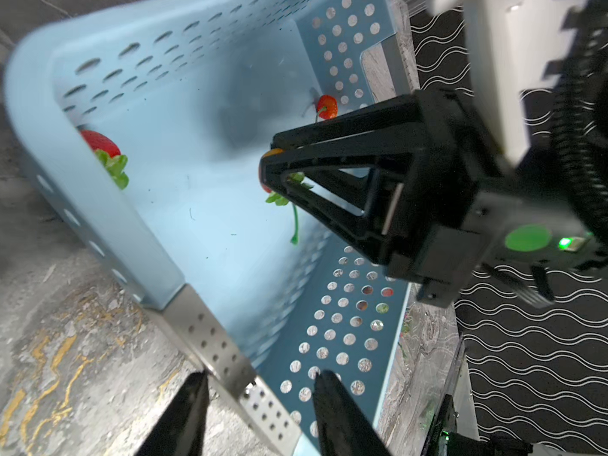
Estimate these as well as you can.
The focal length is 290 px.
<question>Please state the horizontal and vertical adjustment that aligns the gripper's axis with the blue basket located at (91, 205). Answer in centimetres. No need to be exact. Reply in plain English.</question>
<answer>The alignment correction needed for the blue basket located at (91, 205) in the gripper frame is 5 centimetres left and 6 centimetres up.</answer>
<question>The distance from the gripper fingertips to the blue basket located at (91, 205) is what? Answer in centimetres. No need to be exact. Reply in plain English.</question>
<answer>Measured at the fingertips, my distance to the blue basket located at (91, 205) is 8 centimetres.</answer>
